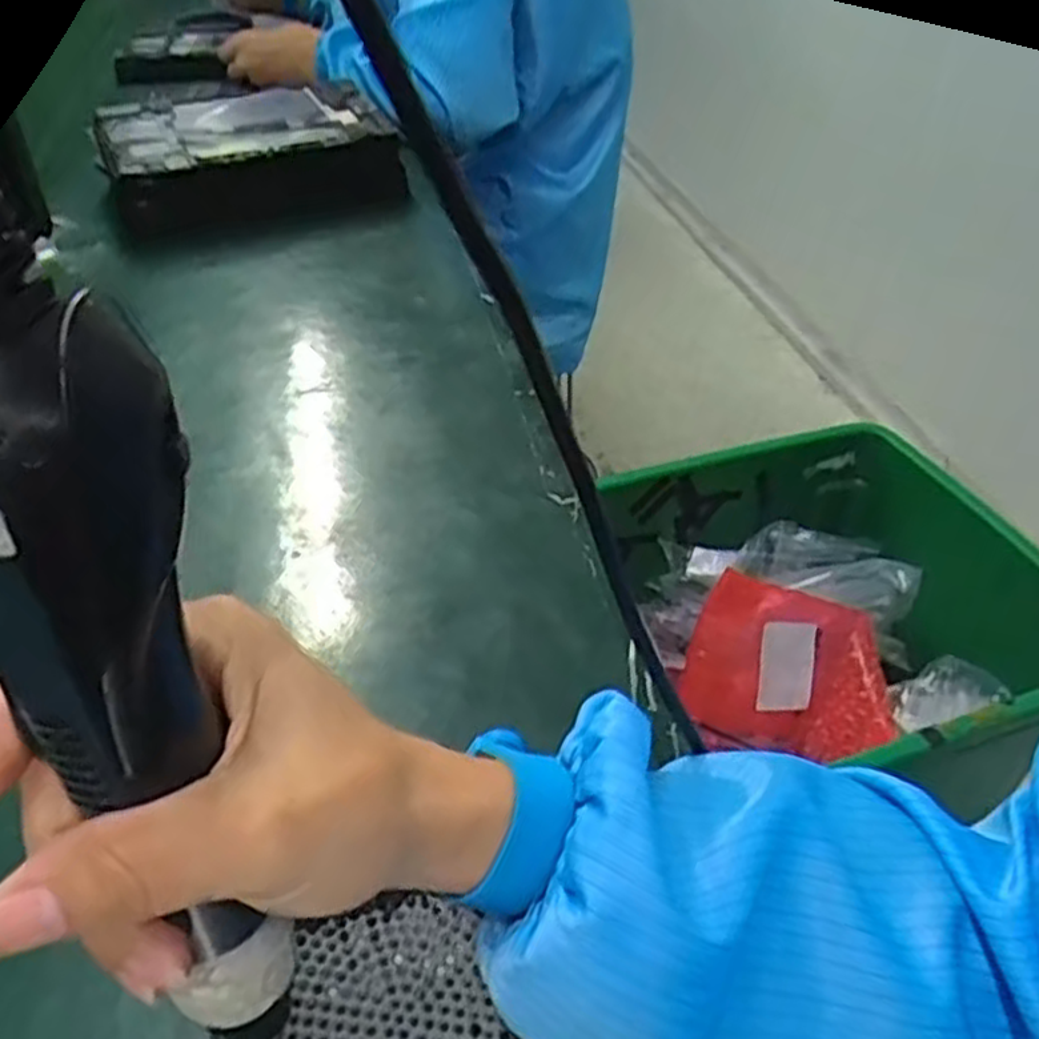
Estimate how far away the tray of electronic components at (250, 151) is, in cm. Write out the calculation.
Endpoints: (104, 171), (394, 129)
True span ≈ 26.0 cm
Apparent span = √((394 − 104)² + (171 − 129)²) = 293 px
Focal length ≈ 900 px
Depth = focal length × true span / apparent span = 900 × 26.0 / 293 = 79.9 cm
